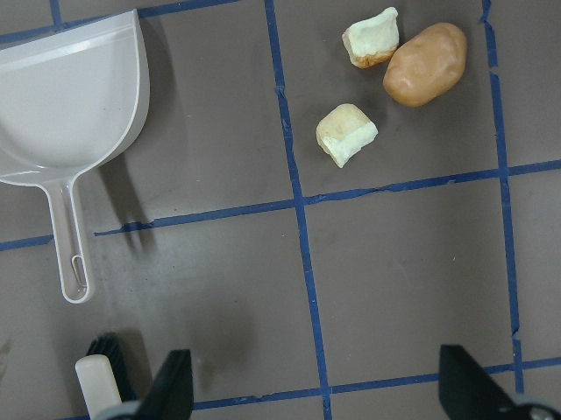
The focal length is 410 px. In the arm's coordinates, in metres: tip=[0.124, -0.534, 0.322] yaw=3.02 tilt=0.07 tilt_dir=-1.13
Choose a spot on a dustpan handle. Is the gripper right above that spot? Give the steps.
Dustpan handle: at (65, 207)
Spot straight below the gripper: (303, 243)
Gap right in the image ≈ -0.245 m
Gap up in the image ≈ 0.052 m
Image right, in the arm's axes = (cos(yaw), sin(yaw)) = (cos(3.02), sin(3.02)) = (-0.993, 0.121)
Image up, in the arm's axes = (-sin(yaw), cos(yaw)) = (-0.121, -0.993)
Move = gap right * image right + gap up * image up = -0.245 * (-0.993, 0.121) + 0.052 * (-0.121, -0.993) = (0.237, -0.081) m
New position = tip + move = (0.124, -0.534) + (0.237, -0.081) = (0.361, -0.615) m
Length of the move = sqrt(0.237^2 + (-0.081)^2) = 0.250 m
Lined up (within 0.02 m)? 0.250 >= 0.02, so no
